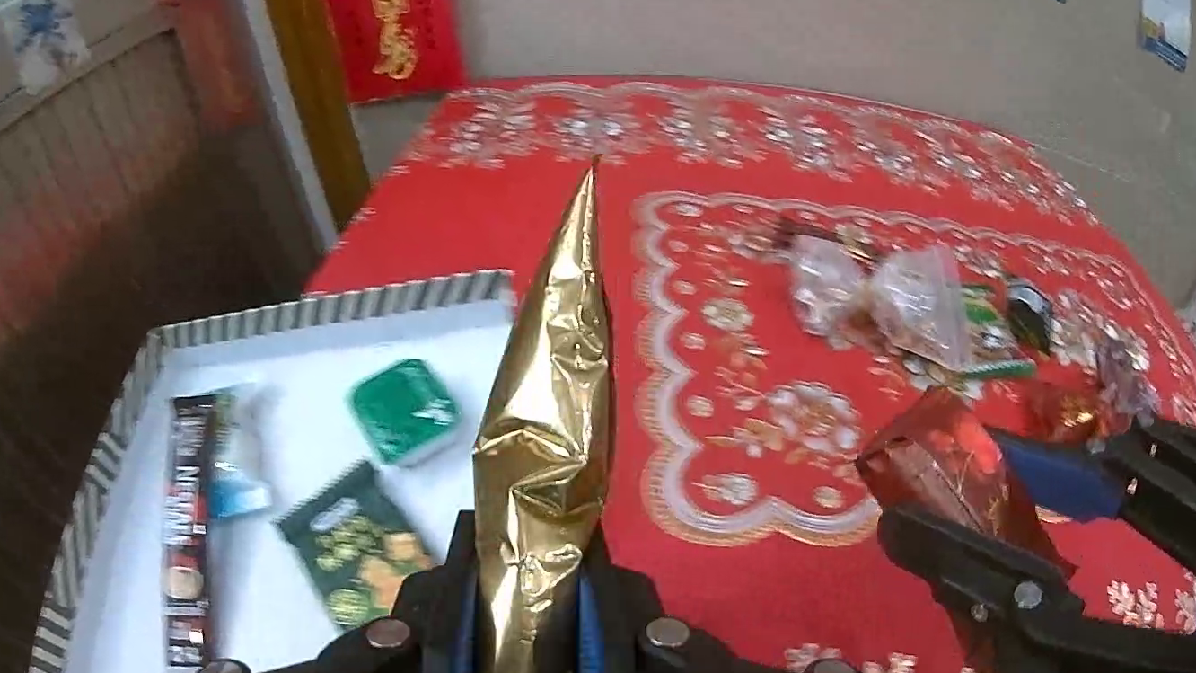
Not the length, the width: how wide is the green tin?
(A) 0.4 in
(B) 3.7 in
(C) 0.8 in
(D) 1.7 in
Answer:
(D)
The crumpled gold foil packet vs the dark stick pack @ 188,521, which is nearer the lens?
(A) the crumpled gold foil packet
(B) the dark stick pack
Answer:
(A)
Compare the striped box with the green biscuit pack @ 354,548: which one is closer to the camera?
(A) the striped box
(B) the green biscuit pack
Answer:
(B)
